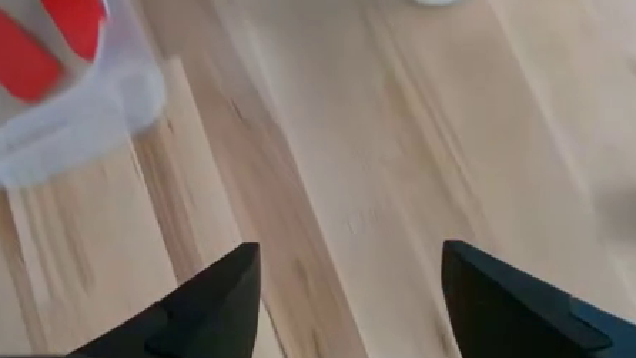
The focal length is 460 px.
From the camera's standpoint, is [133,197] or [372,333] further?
[133,197]

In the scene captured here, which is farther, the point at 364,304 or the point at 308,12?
the point at 308,12

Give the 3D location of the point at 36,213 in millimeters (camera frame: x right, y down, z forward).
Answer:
(-174, 21, 282)

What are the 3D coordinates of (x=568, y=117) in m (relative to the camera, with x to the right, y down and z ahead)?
(0.136, -0.033, 0.251)

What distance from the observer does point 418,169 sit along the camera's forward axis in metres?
0.257

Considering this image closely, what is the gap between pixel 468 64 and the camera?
10.30 inches

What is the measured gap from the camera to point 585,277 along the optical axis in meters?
0.239

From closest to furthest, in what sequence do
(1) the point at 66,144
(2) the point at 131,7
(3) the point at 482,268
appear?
(3) the point at 482,268
(1) the point at 66,144
(2) the point at 131,7

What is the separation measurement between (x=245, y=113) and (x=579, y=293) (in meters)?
0.206

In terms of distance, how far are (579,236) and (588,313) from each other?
7.77 inches

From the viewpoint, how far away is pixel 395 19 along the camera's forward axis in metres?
0.270

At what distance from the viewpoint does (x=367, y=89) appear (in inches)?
10.50

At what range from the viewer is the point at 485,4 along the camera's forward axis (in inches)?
10.43

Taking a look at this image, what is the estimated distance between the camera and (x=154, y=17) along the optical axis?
0.290m

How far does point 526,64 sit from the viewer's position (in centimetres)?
25.8

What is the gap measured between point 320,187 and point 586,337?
0.204 m

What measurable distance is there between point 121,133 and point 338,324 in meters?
0.172

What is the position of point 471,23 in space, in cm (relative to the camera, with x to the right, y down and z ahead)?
(8.8, -8.9, 26.5)

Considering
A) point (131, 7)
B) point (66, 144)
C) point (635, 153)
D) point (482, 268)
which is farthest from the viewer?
point (131, 7)

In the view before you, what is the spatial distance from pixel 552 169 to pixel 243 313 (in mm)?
215

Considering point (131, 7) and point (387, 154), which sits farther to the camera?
point (131, 7)

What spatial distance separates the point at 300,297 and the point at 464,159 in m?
0.118

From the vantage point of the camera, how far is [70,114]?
0.220 meters
